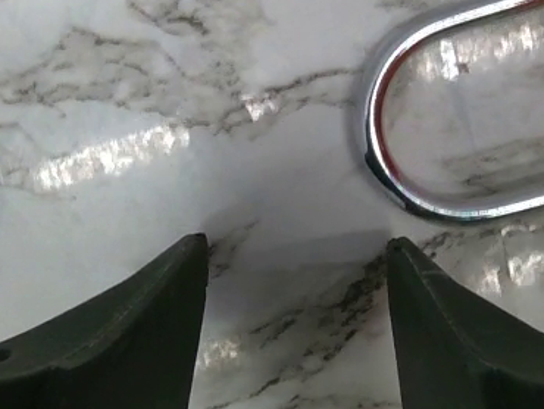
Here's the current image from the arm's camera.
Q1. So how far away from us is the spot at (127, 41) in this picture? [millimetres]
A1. 145 mm

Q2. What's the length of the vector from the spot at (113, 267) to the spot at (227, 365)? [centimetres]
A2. 4.1 cm

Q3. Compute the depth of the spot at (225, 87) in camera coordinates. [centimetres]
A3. 14.6 cm

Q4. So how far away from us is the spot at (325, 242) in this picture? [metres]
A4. 0.154 m

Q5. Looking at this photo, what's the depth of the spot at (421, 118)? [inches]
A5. 5.7 in

